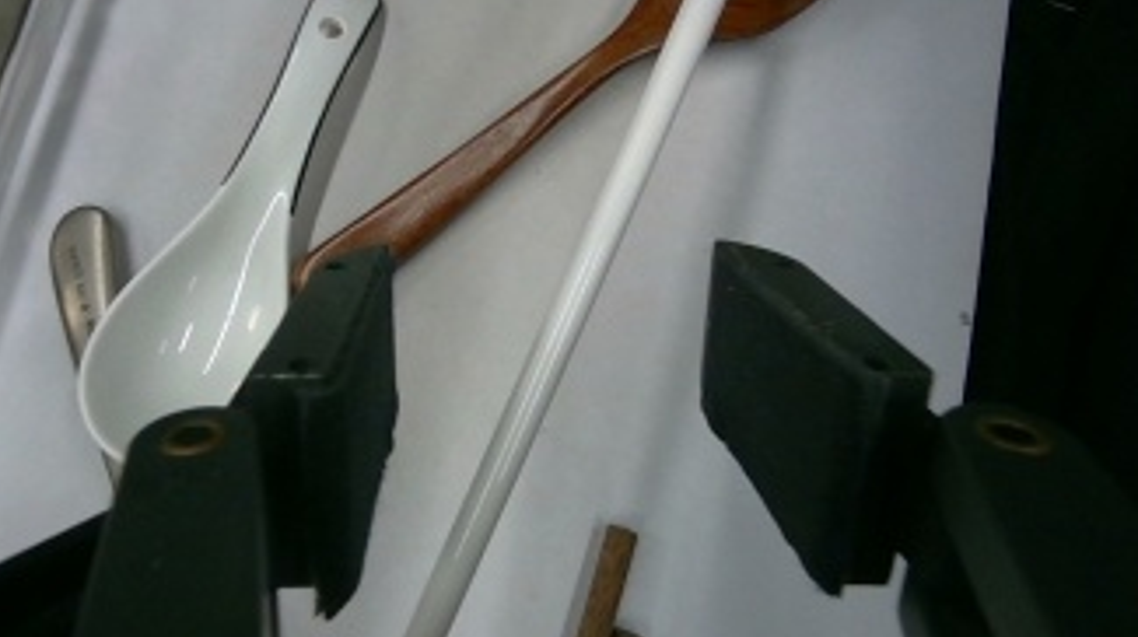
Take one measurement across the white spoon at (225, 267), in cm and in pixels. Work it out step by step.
Physical size: about 12.4 cm
Edge pixels: (106, 450), (380, 31)
Apparent size = sqrt((380 - 106)^2 + (450 - 31)^2) = 501 px
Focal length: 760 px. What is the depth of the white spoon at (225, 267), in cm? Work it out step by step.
Depth = focal length * physical size / apparent size = 760 * 12.4 / 501 = 18.8 cm
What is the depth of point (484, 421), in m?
0.185
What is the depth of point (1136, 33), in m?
0.249
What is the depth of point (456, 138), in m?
0.201
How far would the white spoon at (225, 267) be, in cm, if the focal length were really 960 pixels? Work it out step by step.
Depth = focal length * physical size / apparent size = 960 * 12.4 / 501 = 23.8 cm
